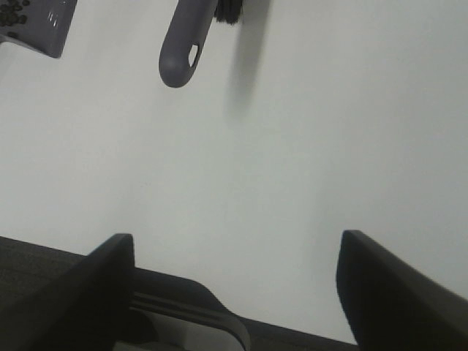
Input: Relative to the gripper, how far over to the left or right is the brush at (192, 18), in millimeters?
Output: The sideways correction needed to align the end effector with the brush at (192, 18) is 29 millimeters to the left.
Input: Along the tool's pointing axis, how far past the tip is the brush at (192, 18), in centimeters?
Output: For the fingertips to be even with the brush at (192, 18), the arm must advance 22.1 centimeters.
